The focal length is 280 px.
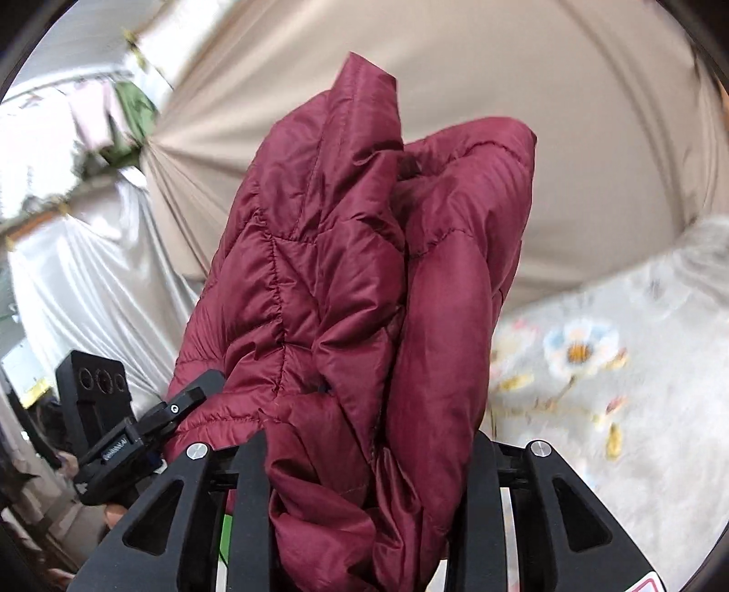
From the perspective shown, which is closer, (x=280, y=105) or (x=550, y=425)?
(x=550, y=425)

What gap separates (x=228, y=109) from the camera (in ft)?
1.675

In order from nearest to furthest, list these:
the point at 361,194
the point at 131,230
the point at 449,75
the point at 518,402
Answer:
the point at 361,194
the point at 449,75
the point at 518,402
the point at 131,230

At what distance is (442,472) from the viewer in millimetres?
72

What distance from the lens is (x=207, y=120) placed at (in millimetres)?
532

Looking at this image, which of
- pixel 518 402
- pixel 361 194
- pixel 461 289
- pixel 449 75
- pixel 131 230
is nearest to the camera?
pixel 461 289

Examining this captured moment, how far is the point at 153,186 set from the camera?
65.8cm

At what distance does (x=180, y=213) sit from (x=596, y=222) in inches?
44.67

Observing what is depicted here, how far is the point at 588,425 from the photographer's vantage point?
0.337 metres

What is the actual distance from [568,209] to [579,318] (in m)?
0.241

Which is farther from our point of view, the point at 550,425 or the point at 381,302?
the point at 550,425

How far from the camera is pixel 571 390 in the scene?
0.410 metres

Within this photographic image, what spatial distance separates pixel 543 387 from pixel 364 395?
1.720ft

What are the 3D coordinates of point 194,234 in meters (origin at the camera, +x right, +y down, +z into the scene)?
(-0.552, -0.232, 0.770)

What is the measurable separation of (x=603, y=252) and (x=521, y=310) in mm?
268

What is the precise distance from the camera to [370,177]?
0.105 metres

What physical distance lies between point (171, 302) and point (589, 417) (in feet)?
3.920

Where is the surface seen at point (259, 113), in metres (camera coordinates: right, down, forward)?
(-0.244, -0.446, 0.506)

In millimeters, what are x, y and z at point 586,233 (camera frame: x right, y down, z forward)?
(472, -156, 453)

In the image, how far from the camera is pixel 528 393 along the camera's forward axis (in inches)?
18.75

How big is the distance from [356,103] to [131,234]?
99.7 centimetres

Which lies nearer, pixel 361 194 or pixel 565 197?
pixel 361 194

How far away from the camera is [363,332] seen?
0.097 m
